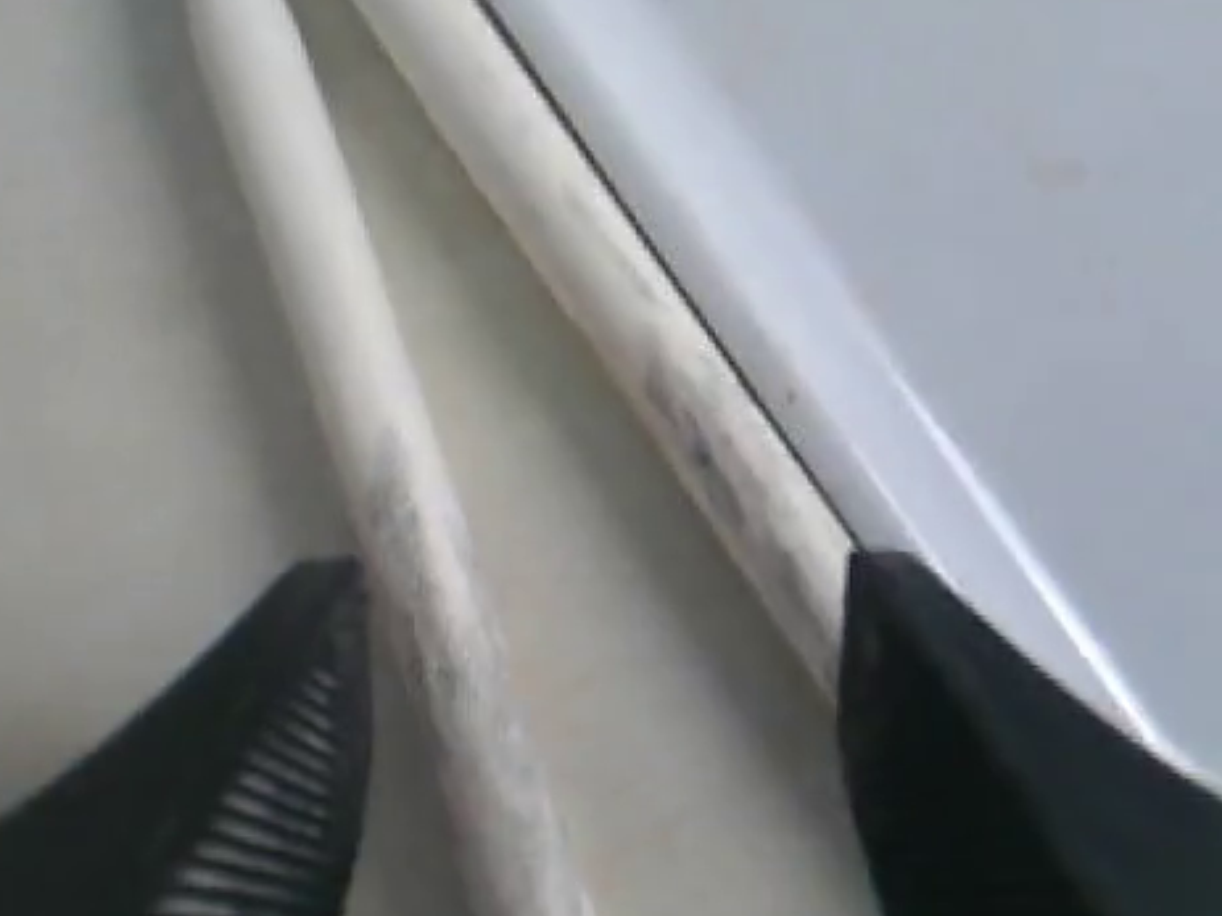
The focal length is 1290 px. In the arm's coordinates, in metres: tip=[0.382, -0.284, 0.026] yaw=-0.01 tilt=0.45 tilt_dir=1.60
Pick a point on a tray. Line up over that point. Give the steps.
Tray: at (1017, 75)
Spot straight below the gripper: (606, 583)
Error right in the image ≈ 0.053 m
Error up in the image ≈ 0.067 m
Image right, in the arm's axes = (cos(yaw), sin(yaw)) = (cos(-0.01), sin(-0.01)) = (1.000, -0.010)
Image up, in the arm's axes = (-sin(yaw), cos(yaw)) = (0.010, 1.000)
Move = error right × image right + error up × image up = 0.053 × (1.000, -0.010) + 0.067 × (0.010, 1.000) = (0.054, 0.066) m
Goal = tip + move = (0.382, -0.284) + (0.054, 0.066) = (0.436, -0.218) m
Length of the move = √(0.054² + 0.066²) = 0.085 m
Lined up already (within 0.02 m)? 0.085 ≥ 0.02, so no
